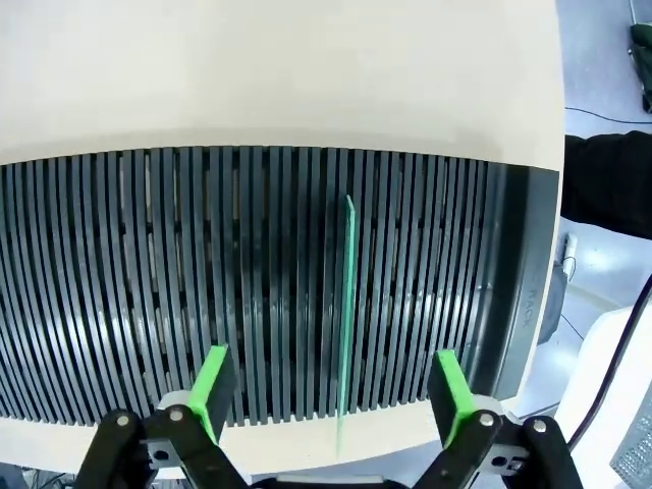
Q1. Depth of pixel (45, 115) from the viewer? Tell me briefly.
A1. Estimated at 17 centimetres.

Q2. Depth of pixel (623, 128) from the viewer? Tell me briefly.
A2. Estimated at 141 centimetres.

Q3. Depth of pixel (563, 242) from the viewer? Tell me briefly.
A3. Estimated at 147 centimetres.

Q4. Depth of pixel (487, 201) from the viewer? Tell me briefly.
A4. Estimated at 23 centimetres.

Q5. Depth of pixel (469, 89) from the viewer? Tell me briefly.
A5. Estimated at 23 centimetres.

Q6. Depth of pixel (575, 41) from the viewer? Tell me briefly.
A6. Estimated at 121 centimetres.

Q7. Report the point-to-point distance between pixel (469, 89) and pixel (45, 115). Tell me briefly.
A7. I get 28 centimetres.

